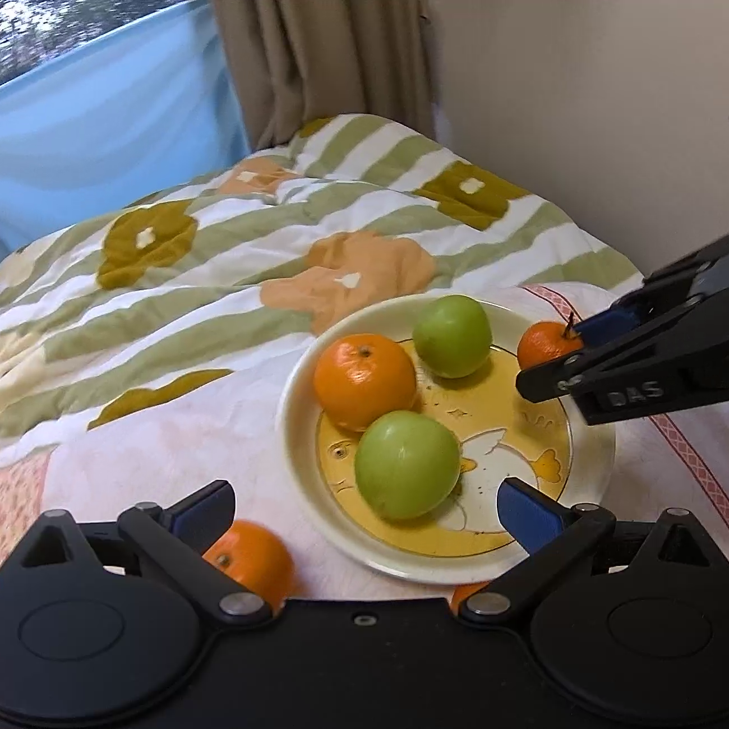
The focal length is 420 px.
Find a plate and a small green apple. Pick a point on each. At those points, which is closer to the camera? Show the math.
Plate: pixel (545, 444), depth ≈ 24.0 cm
Small green apple: pixel (407, 456), depth ≈ 19.5 cm
Compare the depths: 19.5 < 24.0
Closer to the camera: small green apple
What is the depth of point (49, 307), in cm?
68.9
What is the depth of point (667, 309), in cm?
16.7
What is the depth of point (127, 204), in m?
1.096
